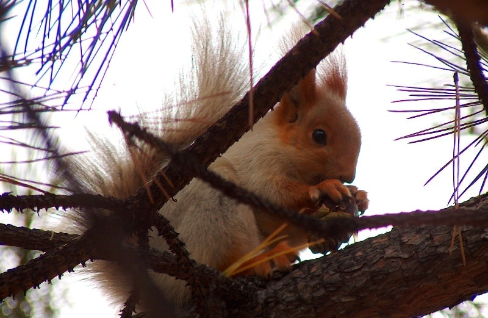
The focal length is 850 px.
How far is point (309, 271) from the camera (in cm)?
49.6
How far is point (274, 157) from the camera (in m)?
0.605
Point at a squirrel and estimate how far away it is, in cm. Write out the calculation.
Position in the image: (252, 162)
Endpoints: (94, 264), (345, 96)
Apparent size = sqrt((345 - 94)^2 + (264 - 96)^2) = 302 px
True size ≈ 20.8 cm
Distance from the camera = focal length * true size / apparent size = 850 * 20.8 / 302 = 58.5 cm
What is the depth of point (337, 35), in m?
0.409
